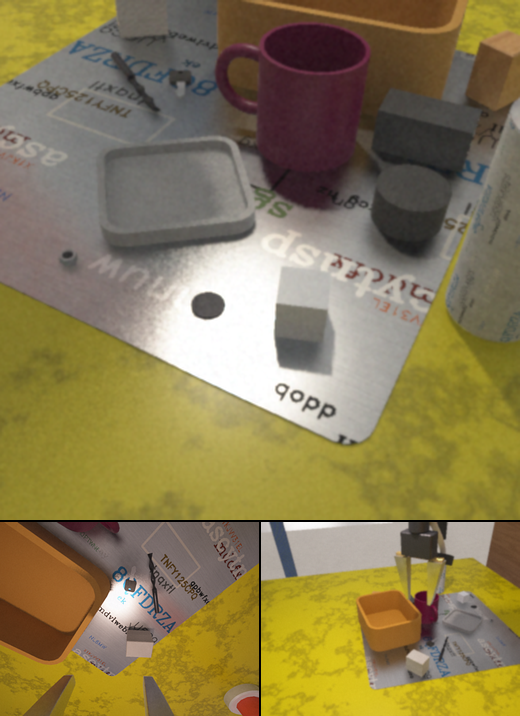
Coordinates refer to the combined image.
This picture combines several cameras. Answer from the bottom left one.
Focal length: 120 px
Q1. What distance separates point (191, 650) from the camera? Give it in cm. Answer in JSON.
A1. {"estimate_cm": 26.8}

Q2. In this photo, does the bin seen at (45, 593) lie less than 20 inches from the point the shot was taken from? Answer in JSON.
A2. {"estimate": true}

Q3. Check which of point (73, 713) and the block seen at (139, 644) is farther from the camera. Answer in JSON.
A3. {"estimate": "point (73, 713)"}

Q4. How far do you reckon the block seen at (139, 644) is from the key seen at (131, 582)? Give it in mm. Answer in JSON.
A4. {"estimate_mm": 105}

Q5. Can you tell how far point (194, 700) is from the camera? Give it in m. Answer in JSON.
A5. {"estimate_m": 0.333}

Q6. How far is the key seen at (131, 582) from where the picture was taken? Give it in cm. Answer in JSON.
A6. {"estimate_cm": 20.7}

